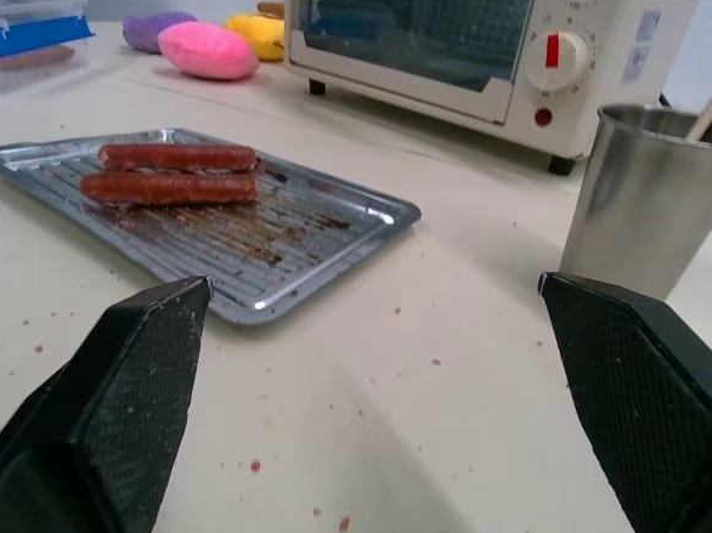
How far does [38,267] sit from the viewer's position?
223 millimetres

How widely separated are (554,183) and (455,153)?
0.095m

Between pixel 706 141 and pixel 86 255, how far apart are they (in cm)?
29.3

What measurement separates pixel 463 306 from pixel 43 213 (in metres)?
0.236

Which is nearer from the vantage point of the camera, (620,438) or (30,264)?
(620,438)

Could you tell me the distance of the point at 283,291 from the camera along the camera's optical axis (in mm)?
212

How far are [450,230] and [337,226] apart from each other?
0.260 ft

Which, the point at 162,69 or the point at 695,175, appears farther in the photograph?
the point at 162,69

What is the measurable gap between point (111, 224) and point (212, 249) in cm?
5.9

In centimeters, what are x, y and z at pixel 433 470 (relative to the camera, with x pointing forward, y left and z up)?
(14.8, -2.4, -6.3)

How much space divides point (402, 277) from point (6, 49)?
473 millimetres

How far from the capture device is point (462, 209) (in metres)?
0.347

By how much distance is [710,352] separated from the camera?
0.219ft

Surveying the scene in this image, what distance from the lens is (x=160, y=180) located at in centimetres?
26.9

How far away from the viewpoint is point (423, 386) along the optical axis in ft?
0.591

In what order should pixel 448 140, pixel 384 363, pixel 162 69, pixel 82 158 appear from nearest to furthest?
pixel 384 363, pixel 82 158, pixel 448 140, pixel 162 69

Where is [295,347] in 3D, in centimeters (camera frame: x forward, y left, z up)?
(19.2, 2.4, -3.3)

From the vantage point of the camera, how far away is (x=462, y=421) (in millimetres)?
166

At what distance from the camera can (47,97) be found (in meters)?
0.477

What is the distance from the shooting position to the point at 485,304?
9.29 inches

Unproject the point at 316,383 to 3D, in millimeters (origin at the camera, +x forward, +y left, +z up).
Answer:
(176, 14, -43)

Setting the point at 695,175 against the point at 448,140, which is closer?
the point at 695,175

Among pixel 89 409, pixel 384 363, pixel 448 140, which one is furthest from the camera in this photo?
pixel 448 140
